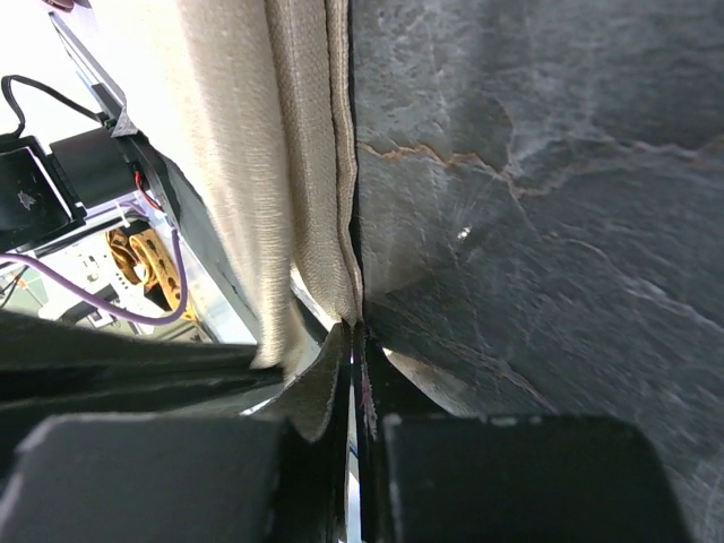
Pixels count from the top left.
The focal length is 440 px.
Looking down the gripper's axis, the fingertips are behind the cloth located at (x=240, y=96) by 1.2 centimeters.
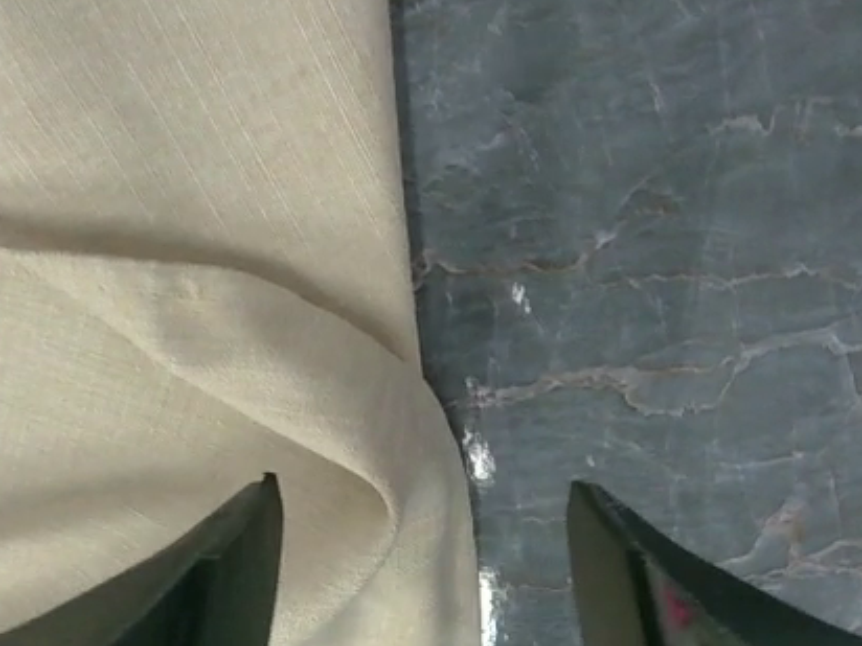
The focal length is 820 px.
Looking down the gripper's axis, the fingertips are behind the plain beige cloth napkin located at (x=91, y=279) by 7.3 centimeters.
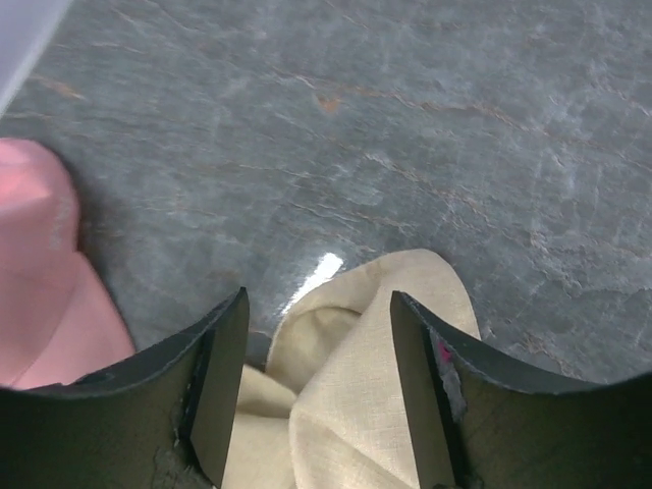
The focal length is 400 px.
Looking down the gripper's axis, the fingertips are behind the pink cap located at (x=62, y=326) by 6.3 centimeters.
